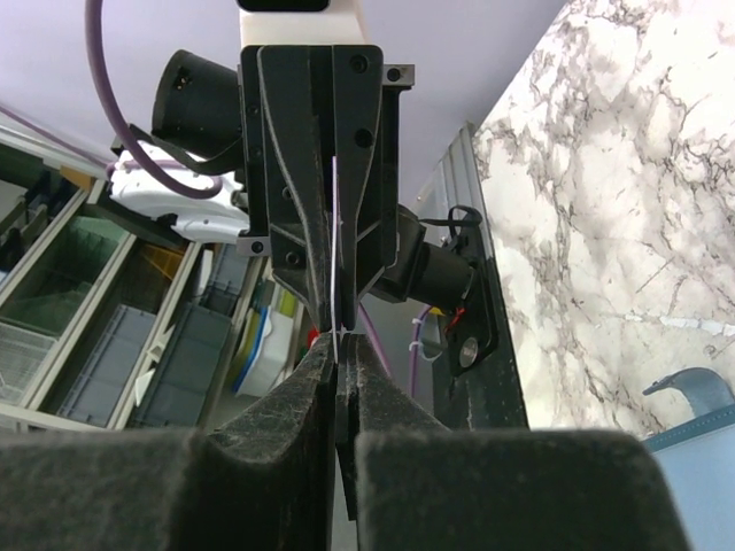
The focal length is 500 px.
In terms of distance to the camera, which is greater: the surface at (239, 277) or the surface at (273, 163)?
The surface at (239, 277).
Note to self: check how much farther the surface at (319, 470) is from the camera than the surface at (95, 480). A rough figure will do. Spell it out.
Forty-four millimetres.
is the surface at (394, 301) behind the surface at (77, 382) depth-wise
No.
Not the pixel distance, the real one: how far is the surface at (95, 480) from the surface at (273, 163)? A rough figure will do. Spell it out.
Two hundred one millimetres.
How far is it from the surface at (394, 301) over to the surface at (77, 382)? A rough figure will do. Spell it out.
One thousand eight hundred ninety-four millimetres.
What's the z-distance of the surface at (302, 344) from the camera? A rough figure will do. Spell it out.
Two thousand three hundred sixty millimetres.
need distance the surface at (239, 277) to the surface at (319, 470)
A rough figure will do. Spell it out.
Two thousand five hundred eighty-five millimetres.
